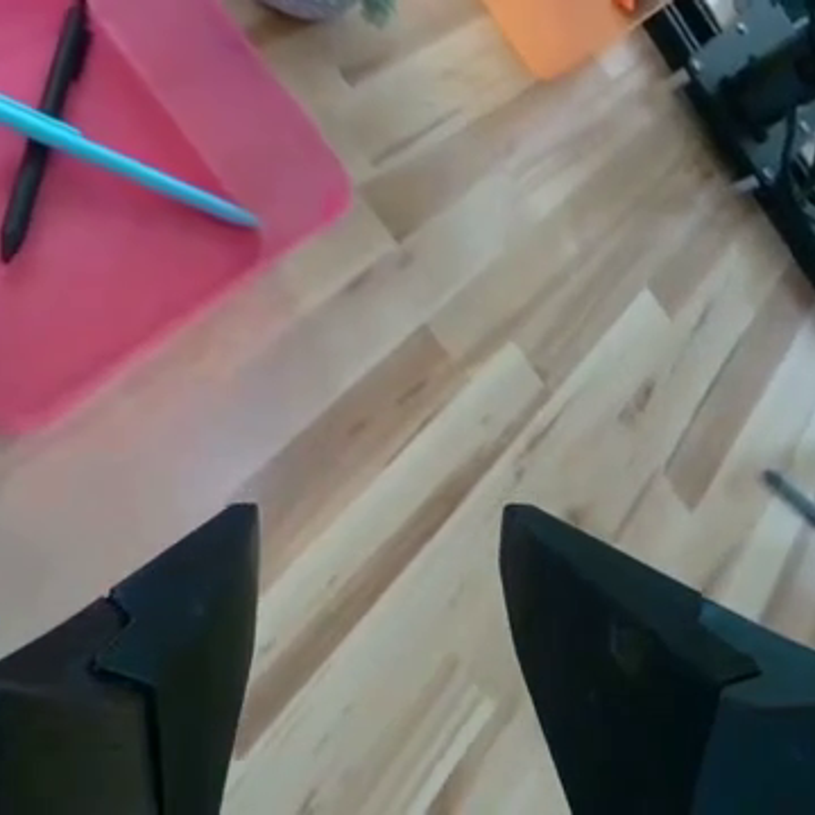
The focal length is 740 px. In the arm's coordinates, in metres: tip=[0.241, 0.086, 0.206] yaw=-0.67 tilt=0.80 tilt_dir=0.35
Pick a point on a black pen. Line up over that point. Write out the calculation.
Black pen: pixel (73, 46)
Going straight down, the gripper lands at: (90, 607)
Offset right in the image ~ -0.036 m
Offset up in the image ~ 0.257 m
Image right, in the arm's axes = (cos(yaw), sin(yaw)) = (cos(-0.67), sin(-0.67)) = (0.784, -0.621)
Image up, in the arm's axes = (-sin(yaw), cos(yaw)) = (0.621, 0.784)
Move = offset right * image right + offset up * image up = -0.036 * (0.784, -0.621) + 0.257 * (0.621, 0.784) = (0.131, 0.224) m
Goal = tip + move = (0.241, 0.086) + (0.131, 0.224) = (0.372, 0.310) m
Length of the move = sqrt(0.131**2 + 0.224**2) = 0.259 m
Lined up already (within 0.02 m)? 0.259 >= 0.02, so no
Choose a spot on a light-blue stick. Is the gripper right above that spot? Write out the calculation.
Light-blue stick: pixel (7, 112)
Going straight down, the gripper lands at: (90, 607)
Offset right in the image ~ -0.060 m
Offset up in the image ~ 0.203 m
Image right, in the arm's axes = (cos(yaw), sin(yaw)) = (cos(-0.67), sin(-0.67)) = (0.784, -0.621)
Image up, in the arm's axes = (-sin(yaw), cos(yaw)) = (0.621, 0.784)
Move = offset right * image right + offset up * image up = -0.060 * (0.784, -0.621) + 0.203 * (0.621, 0.784) = (0.079, 0.196) m
Goal = tip + move = (0.241, 0.086) + (0.079, 0.196) = (0.320, 0.282) m
Length of the move = sqrt(0.079**2 + 0.196**2) = 0.211 m
Lined up (within 0.02 m)? 0.211 >= 0.02, so no
